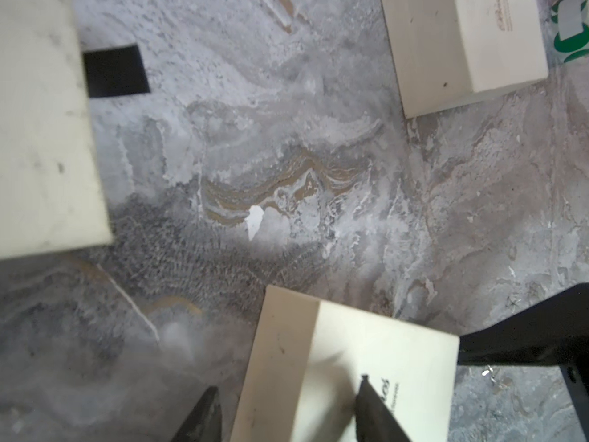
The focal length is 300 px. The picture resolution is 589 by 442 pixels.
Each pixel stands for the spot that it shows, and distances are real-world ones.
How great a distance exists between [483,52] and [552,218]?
0.205 m

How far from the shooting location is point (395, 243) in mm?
158

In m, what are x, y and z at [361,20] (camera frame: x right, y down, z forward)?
(0.033, -0.093, 0.150)

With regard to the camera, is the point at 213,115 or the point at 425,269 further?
the point at 425,269

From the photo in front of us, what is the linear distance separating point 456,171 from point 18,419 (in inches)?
8.83

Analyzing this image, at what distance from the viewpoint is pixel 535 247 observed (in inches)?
9.85

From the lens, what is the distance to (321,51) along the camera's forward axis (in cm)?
13.7

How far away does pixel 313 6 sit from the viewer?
135 millimetres

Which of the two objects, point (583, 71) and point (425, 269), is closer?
point (425, 269)

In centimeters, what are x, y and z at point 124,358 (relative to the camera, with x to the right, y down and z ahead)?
(-5.3, 4.0, 9.1)

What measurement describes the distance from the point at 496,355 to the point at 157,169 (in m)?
0.163

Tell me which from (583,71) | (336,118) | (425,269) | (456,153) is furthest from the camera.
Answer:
(583,71)

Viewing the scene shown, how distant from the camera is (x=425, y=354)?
0.114 m

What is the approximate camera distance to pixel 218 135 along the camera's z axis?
0.110 m

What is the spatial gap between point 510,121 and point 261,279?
0.230 metres

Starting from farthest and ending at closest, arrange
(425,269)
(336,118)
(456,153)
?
(456,153)
(425,269)
(336,118)

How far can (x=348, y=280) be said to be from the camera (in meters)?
0.141

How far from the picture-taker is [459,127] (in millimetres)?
194

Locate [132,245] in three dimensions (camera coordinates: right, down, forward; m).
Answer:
(-0.051, 0.007, 0.094)

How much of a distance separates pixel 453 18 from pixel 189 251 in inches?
5.69

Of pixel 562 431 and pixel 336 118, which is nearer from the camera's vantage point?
pixel 336 118

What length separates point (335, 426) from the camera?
0.296 feet

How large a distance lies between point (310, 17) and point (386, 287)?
12.4 centimetres
